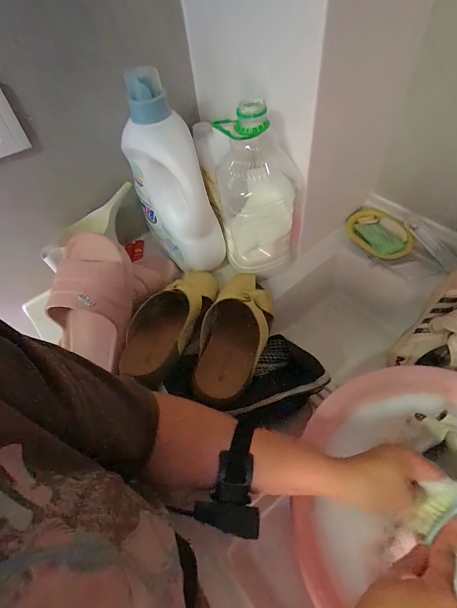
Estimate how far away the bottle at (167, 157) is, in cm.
54.8
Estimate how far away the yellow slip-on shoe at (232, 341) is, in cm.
50.6
